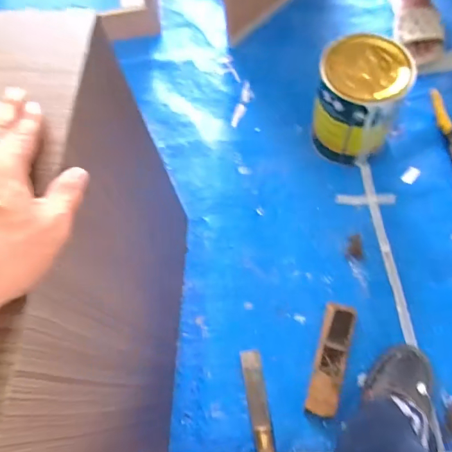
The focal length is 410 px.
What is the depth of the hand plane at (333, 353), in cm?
71.2
